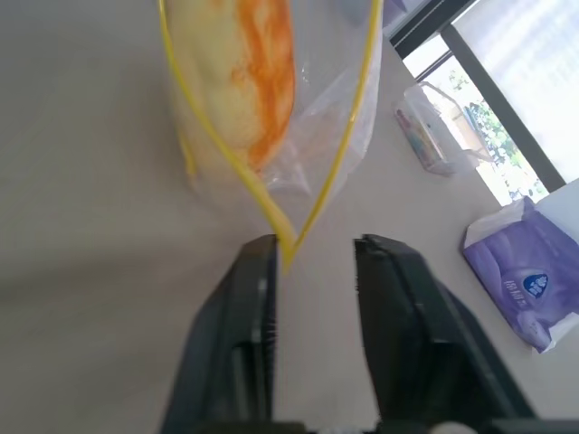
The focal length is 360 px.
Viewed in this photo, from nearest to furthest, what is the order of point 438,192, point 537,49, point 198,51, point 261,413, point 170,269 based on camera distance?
1. point 261,413
2. point 198,51
3. point 170,269
4. point 438,192
5. point 537,49

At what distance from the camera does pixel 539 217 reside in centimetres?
31.7

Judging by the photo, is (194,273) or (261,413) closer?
(261,413)

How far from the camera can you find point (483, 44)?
0.743 metres

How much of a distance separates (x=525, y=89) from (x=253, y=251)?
827 millimetres

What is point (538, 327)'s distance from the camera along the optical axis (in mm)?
316

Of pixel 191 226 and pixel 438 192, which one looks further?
pixel 438 192

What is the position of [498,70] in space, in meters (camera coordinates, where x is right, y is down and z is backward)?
(0.441, -0.305, -0.727)

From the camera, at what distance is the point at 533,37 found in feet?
2.274

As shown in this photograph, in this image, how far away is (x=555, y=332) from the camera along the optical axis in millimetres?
318

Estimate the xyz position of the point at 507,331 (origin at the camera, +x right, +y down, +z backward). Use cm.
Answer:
(19.9, 10.1, -31.7)

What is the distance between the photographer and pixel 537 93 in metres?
0.689

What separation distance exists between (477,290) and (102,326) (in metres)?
0.310

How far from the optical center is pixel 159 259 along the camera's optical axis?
13.3 cm

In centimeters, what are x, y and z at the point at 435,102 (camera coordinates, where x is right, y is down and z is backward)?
(18.4, -14.2, -43.4)

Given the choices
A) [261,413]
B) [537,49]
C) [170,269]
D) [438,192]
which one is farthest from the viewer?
[537,49]

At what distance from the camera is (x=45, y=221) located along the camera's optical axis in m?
0.113

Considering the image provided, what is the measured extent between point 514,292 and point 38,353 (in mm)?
346

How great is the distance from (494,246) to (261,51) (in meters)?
0.291

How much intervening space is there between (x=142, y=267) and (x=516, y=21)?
0.881 m

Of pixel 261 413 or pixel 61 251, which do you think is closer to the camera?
pixel 261 413

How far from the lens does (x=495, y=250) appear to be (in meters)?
0.312

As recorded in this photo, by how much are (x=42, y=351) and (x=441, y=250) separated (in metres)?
0.294
